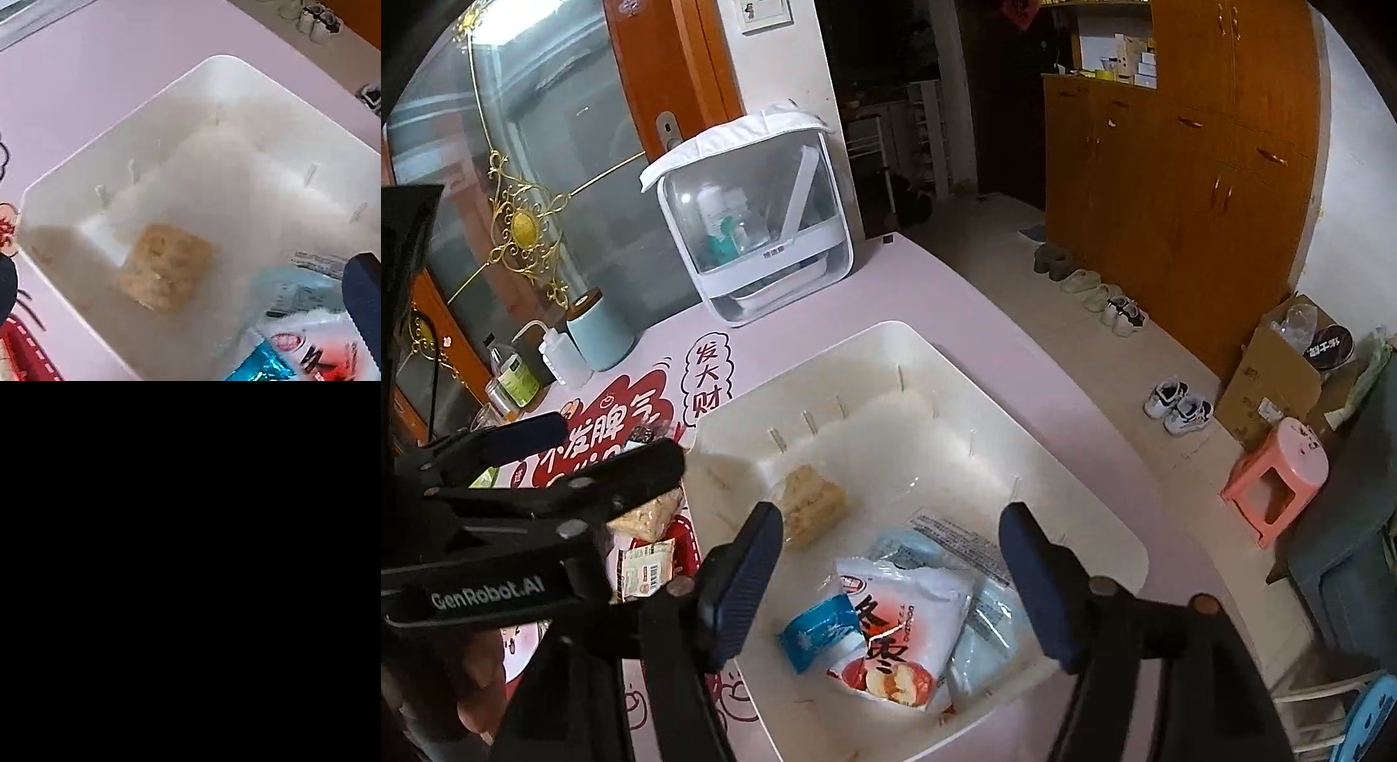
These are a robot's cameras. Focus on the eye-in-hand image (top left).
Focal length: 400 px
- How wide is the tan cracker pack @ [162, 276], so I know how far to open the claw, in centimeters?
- 5.9 cm.
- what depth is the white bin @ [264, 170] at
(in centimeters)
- 37.2 cm.
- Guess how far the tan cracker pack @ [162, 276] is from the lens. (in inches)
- 11.1 in.
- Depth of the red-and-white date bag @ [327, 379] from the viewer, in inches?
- 8.2 in.
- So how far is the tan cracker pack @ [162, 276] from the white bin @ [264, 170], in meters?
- 0.149 m.
